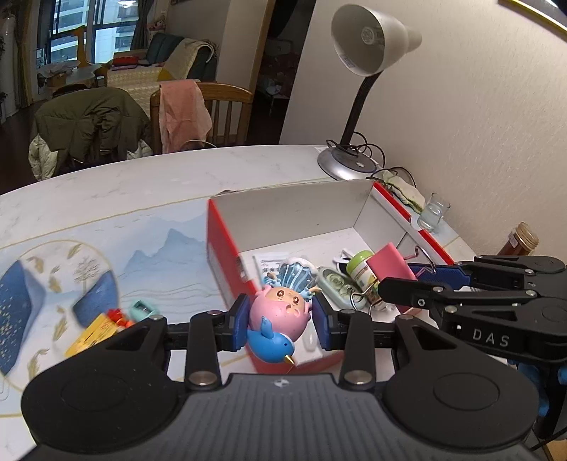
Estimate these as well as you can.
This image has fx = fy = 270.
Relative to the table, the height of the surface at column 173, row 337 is 20.5 cm.
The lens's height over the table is 30.3 cm.
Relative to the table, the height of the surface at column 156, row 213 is 0.0 cm.
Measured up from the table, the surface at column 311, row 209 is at 6.5 cm.
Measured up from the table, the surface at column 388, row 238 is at 4.9 cm.
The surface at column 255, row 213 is 7.4 cm above the table.
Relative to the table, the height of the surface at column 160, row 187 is 0.0 cm.
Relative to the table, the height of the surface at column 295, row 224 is 3.8 cm.
